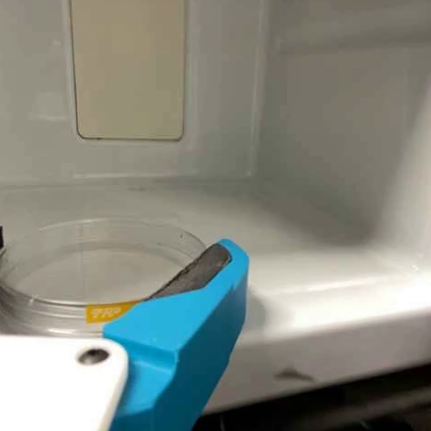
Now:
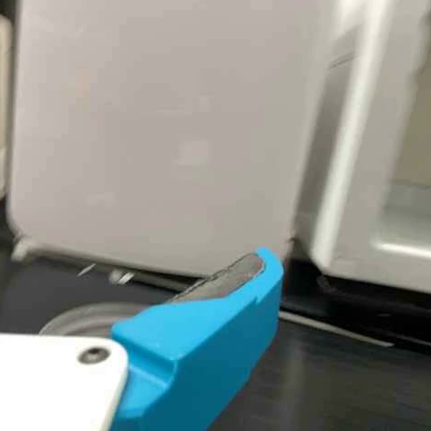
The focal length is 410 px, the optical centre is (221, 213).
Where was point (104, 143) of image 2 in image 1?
out of view
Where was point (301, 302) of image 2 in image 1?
out of view
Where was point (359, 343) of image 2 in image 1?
out of view
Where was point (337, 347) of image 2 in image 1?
out of view
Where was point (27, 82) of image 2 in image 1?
out of view
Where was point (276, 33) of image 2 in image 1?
out of view
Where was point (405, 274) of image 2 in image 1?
out of view
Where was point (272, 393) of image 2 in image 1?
out of view
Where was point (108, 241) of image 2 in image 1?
out of view
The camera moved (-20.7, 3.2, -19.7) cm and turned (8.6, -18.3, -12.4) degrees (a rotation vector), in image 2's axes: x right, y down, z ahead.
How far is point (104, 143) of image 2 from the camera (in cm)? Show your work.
Match in image 1: out of view, so can't triangulate
Depth ≈ 36.6 cm
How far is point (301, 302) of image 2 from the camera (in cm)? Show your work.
Match in image 1: out of view, so can't triangulate
Depth ≈ 36.7 cm
